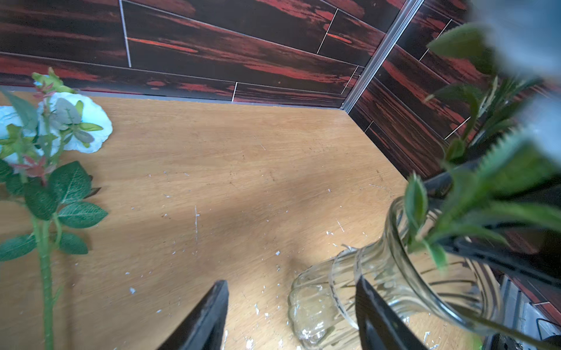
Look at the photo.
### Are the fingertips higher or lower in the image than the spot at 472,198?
Lower.

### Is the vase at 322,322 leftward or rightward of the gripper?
Right!

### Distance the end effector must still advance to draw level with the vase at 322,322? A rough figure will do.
Roughly 0.06 metres.

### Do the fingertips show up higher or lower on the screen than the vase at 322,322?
Higher.

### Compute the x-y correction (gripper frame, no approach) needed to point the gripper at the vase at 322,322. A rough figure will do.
Right by 0.04 metres, down by 0.14 metres.

